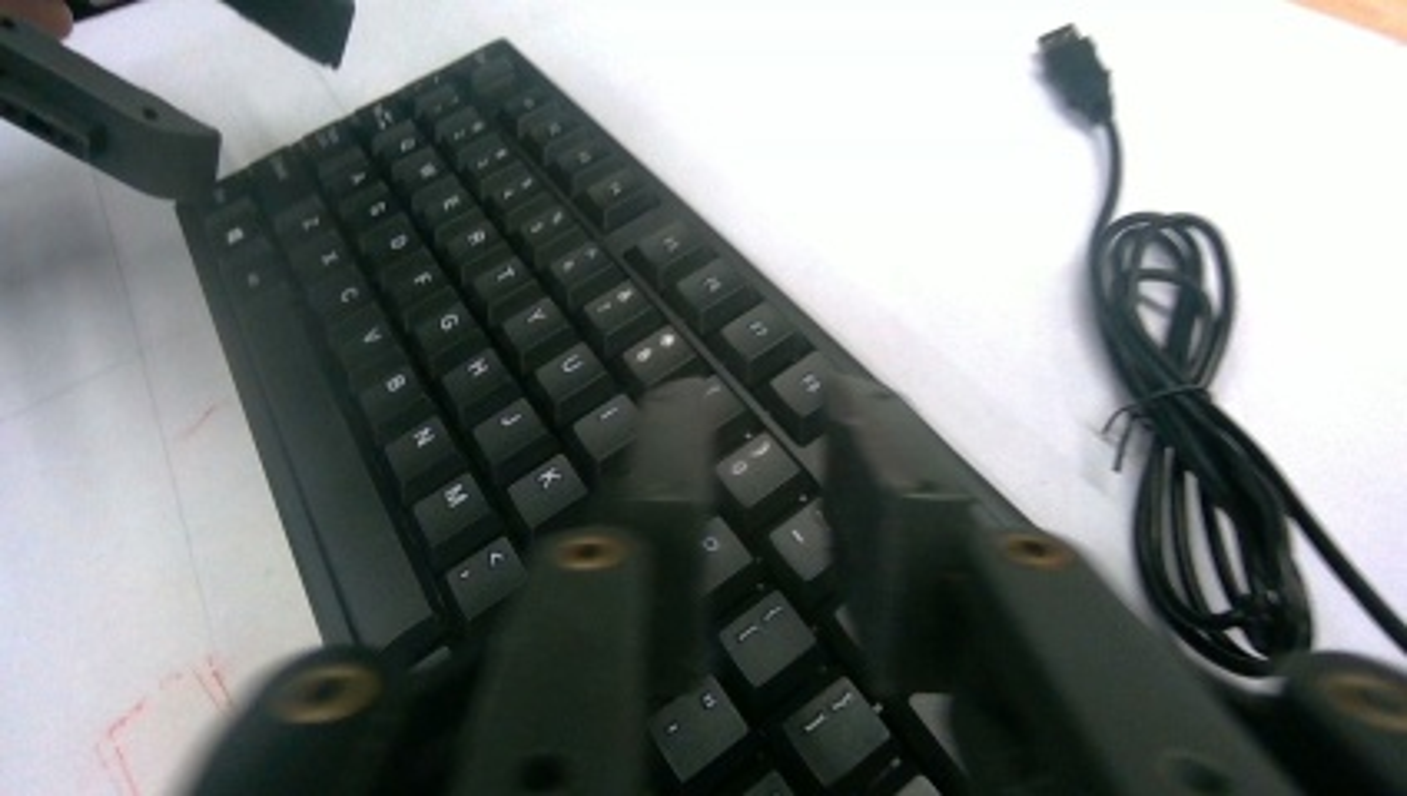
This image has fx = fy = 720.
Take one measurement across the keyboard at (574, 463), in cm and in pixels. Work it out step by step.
Actual size: about 13.2 cm
Opposite edges: (297, 557), (860, 367)
Apparent size = sqrt((860 - 297)^2 + (557 - 367)^2) = 594 px
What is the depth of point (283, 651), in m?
0.162
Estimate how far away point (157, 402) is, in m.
0.207
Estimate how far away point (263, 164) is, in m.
0.234
